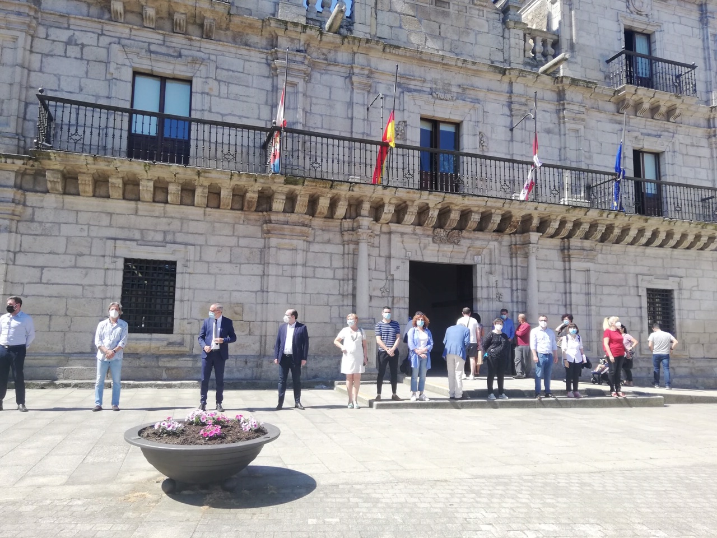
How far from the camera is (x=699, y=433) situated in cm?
833

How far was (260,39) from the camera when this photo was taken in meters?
13.2

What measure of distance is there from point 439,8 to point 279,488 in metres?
14.3

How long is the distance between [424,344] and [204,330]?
12.9ft

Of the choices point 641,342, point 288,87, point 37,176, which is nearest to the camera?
point 37,176

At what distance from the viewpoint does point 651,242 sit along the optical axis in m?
16.1

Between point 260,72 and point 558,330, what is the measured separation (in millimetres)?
9980

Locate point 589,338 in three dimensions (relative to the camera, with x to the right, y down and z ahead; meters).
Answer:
(6.55, 1.98, 14.90)

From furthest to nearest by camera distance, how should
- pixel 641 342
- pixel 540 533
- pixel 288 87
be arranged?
1. pixel 641 342
2. pixel 288 87
3. pixel 540 533

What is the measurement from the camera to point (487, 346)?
1027cm

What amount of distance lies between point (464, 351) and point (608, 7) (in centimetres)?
1370

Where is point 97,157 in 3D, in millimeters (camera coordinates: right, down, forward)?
(-5308, -2275, 10680)

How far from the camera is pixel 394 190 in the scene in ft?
41.5

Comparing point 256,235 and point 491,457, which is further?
point 256,235

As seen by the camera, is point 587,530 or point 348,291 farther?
point 348,291

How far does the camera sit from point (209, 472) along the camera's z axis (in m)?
4.42

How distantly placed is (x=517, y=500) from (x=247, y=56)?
11.9 metres

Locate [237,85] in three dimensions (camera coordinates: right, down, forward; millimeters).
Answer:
(-2968, -4510, 12898)

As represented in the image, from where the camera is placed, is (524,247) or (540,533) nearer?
(540,533)

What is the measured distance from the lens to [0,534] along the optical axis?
12.1 feet

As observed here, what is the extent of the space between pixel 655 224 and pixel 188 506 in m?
15.5

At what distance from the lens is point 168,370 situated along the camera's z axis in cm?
1147

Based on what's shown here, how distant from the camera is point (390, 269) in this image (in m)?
13.4
